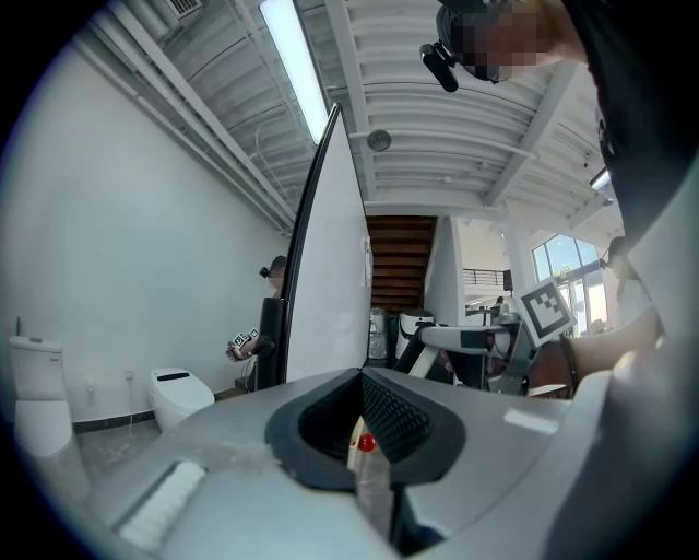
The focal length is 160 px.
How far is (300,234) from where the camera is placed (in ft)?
0.763

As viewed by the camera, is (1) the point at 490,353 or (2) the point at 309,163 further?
(2) the point at 309,163

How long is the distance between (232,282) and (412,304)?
3337 mm

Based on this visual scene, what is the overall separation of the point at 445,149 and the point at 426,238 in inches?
56.86

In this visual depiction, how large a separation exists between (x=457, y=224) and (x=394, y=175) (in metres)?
1.112

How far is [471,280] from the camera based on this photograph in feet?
18.321

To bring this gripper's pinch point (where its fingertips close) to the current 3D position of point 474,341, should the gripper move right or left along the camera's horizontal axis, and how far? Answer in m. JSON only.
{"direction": "right", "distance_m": 0.133}

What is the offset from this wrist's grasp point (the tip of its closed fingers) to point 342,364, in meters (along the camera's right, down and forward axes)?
(-0.045, 0.227, 0.414)

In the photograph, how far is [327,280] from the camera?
36.0 centimetres

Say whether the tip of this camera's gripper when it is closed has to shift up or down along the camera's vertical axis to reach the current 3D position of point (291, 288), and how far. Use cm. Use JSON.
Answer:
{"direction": "up", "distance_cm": 4.5}

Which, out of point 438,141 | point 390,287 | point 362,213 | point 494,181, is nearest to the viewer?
point 362,213

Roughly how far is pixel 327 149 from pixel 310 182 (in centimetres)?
12.5

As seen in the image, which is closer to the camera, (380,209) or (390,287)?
(380,209)

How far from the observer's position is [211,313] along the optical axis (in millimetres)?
1596

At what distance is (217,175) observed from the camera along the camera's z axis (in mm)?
1509

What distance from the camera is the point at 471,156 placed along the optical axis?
1.362m

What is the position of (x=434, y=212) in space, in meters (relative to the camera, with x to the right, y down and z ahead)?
(1.130, -0.973, 2.079)

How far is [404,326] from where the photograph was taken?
8.355 ft

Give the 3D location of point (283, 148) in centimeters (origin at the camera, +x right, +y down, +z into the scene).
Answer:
(-82.9, -159.0, 155.4)

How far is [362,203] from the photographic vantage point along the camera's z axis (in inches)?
31.69

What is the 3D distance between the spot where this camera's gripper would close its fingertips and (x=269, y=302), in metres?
0.142

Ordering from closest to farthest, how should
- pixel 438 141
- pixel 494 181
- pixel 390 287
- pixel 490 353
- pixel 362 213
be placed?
pixel 490 353 < pixel 362 213 < pixel 438 141 < pixel 494 181 < pixel 390 287

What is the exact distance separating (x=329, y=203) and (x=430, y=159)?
1973mm

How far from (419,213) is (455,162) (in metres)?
0.832

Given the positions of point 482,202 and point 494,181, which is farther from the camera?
point 482,202

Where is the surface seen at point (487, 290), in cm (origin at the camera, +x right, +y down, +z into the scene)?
(526.4, 32.3, 543.3)

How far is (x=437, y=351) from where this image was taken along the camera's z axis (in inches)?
8.05
